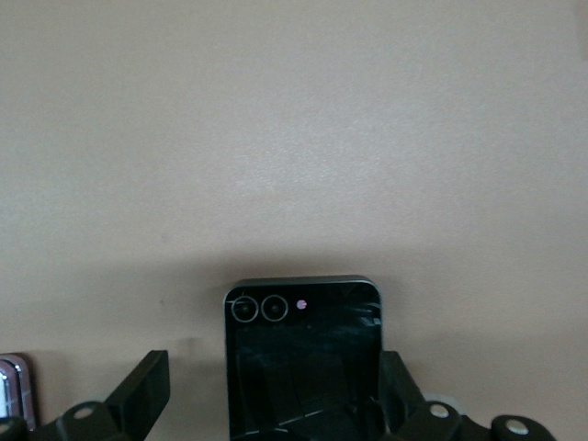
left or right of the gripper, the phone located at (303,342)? From what I can see, right.
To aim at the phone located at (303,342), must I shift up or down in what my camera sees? Up, as the camera sees it.
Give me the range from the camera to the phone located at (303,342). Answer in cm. Its depth is about 15.3 cm.
